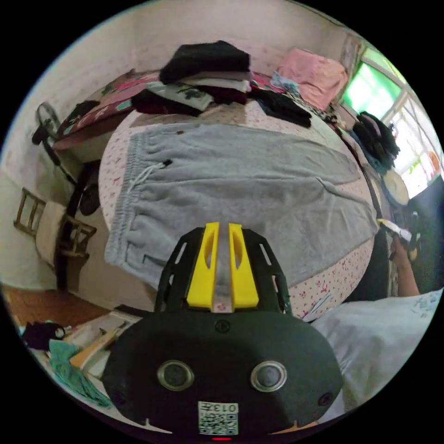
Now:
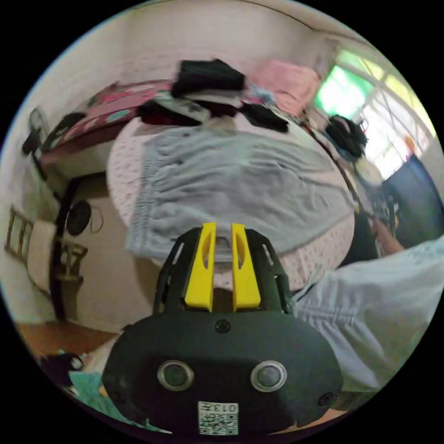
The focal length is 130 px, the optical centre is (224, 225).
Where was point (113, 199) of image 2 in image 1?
[100, 195]
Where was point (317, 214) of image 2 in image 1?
[328, 233]
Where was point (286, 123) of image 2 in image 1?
[309, 116]
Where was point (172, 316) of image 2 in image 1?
on the gripper
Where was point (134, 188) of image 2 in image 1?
[119, 186]
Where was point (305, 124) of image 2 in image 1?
[330, 120]
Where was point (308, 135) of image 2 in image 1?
[334, 133]
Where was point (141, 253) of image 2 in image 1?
[110, 259]
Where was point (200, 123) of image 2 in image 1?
[199, 111]
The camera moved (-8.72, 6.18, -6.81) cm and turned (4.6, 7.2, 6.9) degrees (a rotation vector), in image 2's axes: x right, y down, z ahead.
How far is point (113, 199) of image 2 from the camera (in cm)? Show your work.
In image 1: (100, 195)
Lens distortion: too large to triangulate
Estimated depth ≈ 30.3 cm
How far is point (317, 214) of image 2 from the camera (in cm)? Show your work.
In image 1: (328, 233)
Lens distortion: too large to triangulate
Estimated depth ≈ 45.3 cm
